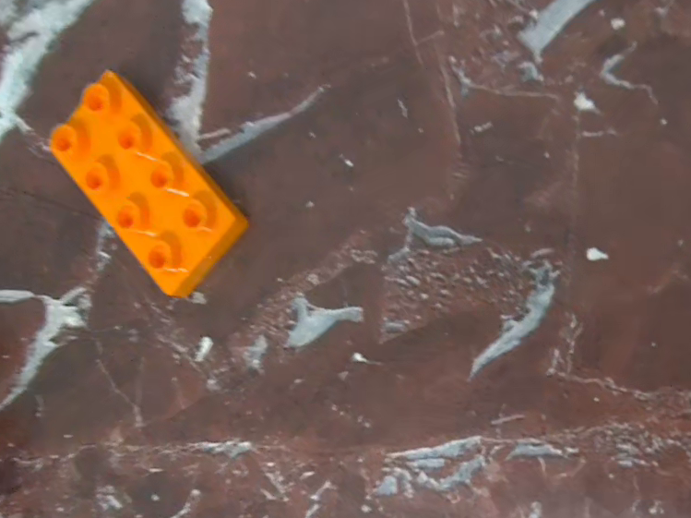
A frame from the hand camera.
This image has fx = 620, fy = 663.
From the image, estimate how long the long orange lego brick at pixel [156, 196] really is. Reply in plain English.
It's about 6.6 centimetres long.
What's the depth to the long orange lego brick at pixel [156, 196]? Reply in plain English.
Estimated at 19.3 centimetres.
How much jaw opening does the long orange lego brick at pixel [156, 196] require? Reply in plain English.
Around 3.1 centimetres, I'd say.
